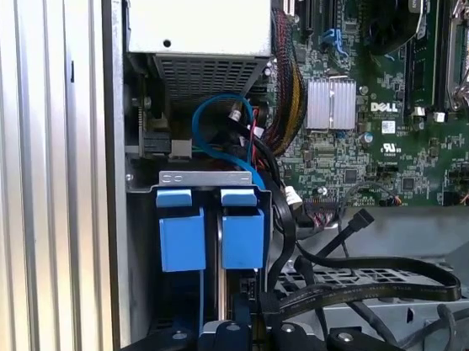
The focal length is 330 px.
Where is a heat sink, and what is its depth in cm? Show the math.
Pixel: (330, 103)
Endpoints: (330, 77), (330, 129)
Size in the image = 129 - 77 = 52 px
Real size ~ 4.4 cm
Depth = focal length * real size / size in the image = 330 * 4.4 / 52 = 27.9 cm
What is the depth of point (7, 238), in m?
0.30
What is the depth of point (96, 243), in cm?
30.7
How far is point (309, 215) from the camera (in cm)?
30.1
